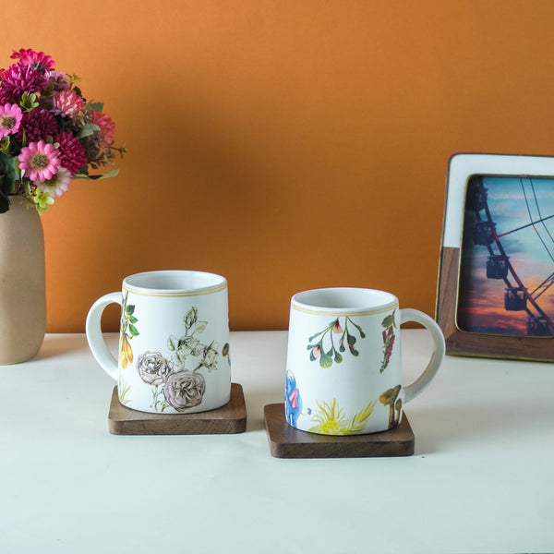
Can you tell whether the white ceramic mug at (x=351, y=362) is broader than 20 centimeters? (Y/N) N
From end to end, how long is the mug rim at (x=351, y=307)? 7.7 centimeters
